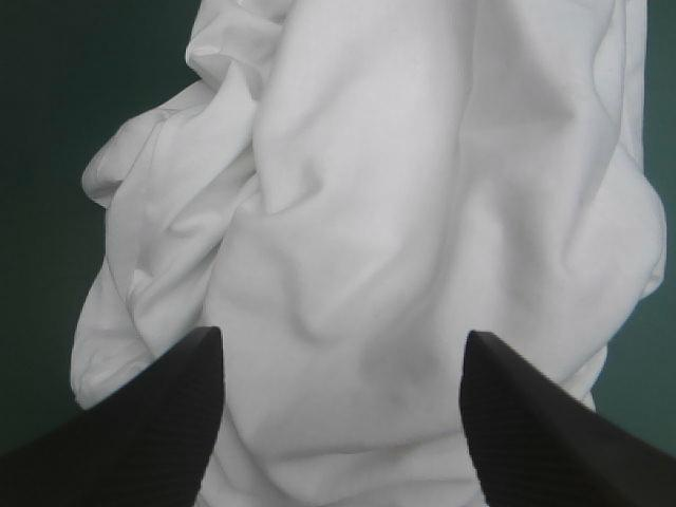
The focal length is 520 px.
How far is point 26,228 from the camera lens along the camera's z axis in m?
0.272

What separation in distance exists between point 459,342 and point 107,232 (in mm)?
179

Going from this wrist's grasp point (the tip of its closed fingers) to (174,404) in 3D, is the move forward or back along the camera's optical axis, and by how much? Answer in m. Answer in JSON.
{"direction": "back", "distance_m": 0.032}

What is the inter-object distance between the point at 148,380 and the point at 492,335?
72 mm

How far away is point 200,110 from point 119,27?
0.218 ft

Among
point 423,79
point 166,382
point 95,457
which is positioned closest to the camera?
point 95,457

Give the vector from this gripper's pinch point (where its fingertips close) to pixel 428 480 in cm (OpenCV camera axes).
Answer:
(3.9, 7.9, 10.9)

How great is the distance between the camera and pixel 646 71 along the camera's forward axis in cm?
24.2

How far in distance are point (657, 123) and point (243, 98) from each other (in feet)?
0.639

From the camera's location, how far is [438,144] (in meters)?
0.242

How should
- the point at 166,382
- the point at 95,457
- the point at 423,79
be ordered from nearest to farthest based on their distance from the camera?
the point at 95,457
the point at 166,382
the point at 423,79

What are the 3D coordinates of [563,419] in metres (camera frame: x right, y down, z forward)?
(0.035, 0.030, 0.082)

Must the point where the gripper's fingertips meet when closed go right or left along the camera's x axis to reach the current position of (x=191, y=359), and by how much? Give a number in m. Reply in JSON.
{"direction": "left", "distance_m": 0.029}

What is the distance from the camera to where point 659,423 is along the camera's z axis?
0.224m

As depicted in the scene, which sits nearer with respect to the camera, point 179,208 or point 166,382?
point 166,382

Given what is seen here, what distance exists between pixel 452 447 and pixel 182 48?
23.6 cm

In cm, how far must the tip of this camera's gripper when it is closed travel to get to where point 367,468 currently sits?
13.4

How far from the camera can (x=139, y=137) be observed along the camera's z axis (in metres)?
0.270

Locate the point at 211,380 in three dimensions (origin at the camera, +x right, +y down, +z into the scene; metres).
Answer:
(-0.026, 0.032, 0.111)

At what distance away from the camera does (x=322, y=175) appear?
23.3 cm

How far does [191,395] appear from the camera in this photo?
9.9cm

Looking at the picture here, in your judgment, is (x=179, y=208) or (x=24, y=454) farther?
(x=179, y=208)

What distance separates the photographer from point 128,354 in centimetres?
25.5

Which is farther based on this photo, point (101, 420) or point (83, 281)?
point (83, 281)

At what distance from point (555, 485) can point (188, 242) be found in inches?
8.45

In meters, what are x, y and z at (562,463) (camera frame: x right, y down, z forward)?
(0.031, 0.033, 0.073)

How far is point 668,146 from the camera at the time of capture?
23.7cm
